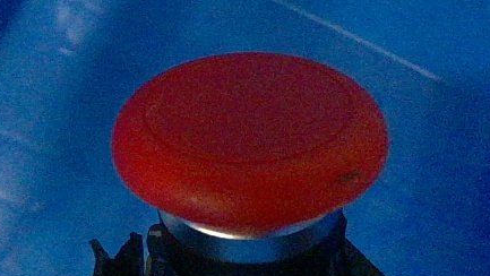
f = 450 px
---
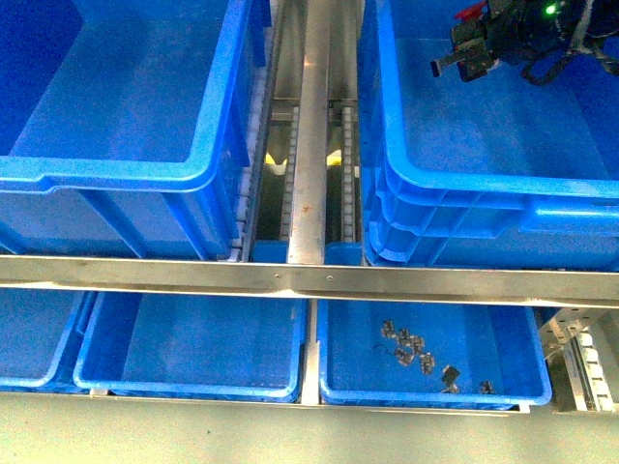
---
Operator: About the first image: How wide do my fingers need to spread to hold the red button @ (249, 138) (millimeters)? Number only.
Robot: 42
